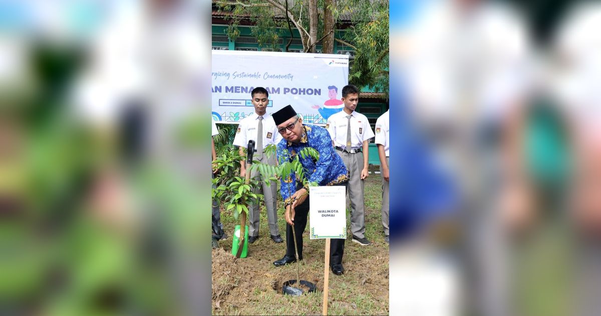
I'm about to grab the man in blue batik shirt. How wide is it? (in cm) around 57 centimetres
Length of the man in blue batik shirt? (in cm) around 147 centimetres
